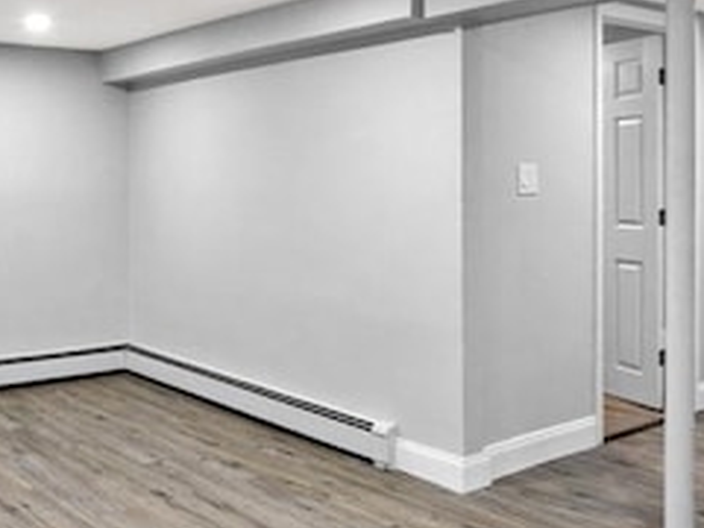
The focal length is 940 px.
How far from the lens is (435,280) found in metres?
4.11

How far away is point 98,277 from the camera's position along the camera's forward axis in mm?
6384

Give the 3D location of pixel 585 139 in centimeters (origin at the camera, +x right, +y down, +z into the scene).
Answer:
(112, -61, 448)

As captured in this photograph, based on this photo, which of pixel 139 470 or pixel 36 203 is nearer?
pixel 139 470

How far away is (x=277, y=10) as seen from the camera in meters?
4.57

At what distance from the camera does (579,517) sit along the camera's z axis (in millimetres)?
3698

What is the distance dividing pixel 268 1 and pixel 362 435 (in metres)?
2.11

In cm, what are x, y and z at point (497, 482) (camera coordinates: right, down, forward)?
(62, 93, 411)

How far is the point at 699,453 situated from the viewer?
4.53 metres

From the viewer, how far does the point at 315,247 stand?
189 inches

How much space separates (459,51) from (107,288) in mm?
3447

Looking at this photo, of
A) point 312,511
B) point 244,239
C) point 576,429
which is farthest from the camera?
point 244,239

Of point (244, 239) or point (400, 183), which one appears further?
point (244, 239)

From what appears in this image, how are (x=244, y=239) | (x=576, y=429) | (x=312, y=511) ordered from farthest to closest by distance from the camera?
(x=244, y=239) > (x=576, y=429) > (x=312, y=511)

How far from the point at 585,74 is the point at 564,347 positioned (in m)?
1.31

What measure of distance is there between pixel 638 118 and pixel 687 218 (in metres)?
2.17

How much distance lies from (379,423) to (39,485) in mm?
1507

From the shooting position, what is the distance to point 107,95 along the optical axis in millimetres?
6307

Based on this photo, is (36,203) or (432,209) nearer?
(432,209)

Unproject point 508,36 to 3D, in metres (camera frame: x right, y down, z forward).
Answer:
(0.70, -1.02, 4.10)

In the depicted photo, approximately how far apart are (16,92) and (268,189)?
1.99 metres

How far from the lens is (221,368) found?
18.2ft

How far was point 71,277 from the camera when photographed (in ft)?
20.6
